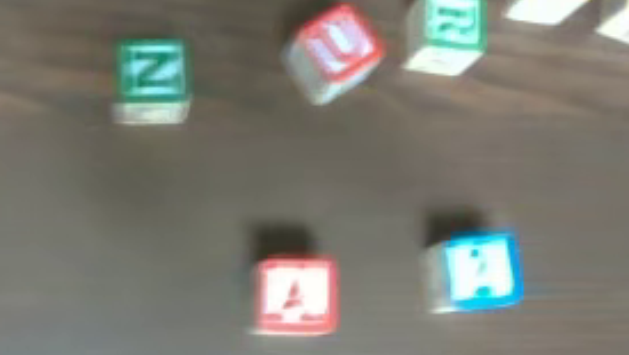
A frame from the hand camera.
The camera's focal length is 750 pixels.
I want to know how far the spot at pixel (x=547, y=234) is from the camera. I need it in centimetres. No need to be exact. About 37 cm.
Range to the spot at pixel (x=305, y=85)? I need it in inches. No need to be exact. Depth: 14 in.
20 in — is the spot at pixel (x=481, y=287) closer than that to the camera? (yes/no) Yes
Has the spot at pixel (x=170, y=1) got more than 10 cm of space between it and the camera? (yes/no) Yes
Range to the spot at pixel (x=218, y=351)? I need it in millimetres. Roughly 325 mm.
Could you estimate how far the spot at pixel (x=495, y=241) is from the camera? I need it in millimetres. The camera is 332 mm from the spot at pixel (x=495, y=241).
